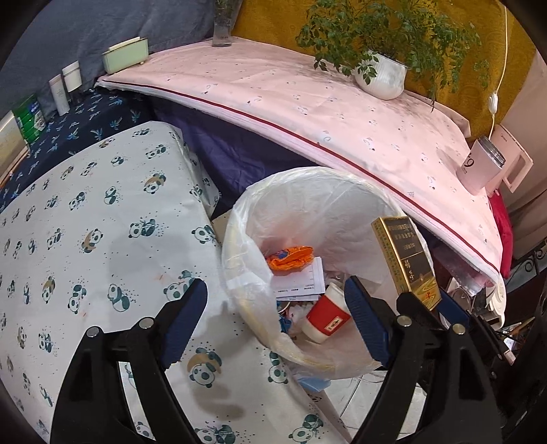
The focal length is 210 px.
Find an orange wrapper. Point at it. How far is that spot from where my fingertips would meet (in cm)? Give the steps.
Where the fingertips would meet: pixel (273, 276), depth ≈ 13.1 cm
Orange wrapper: pixel (291, 258), depth ≈ 32.6 cm
Ahead = object depth − fingertip depth = 32.6 − 13.1 = 19.5 cm
Right of the fingertips ≈ 2.7 cm
Down from the fingertips ≈ 2.3 cm
Distance = √(ahead² + right² + down²) = √(19.5² + 2.7² + 2.3²) = 19.8 cm
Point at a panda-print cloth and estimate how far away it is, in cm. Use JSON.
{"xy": [116, 236], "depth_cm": 19.6}
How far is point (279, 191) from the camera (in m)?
0.267
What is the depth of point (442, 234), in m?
0.241
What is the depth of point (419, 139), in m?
0.384
